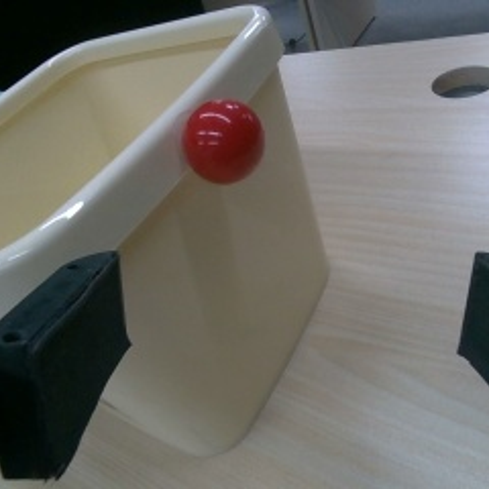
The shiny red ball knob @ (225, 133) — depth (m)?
about 0.130 m
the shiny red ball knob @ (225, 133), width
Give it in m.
about 0.025 m
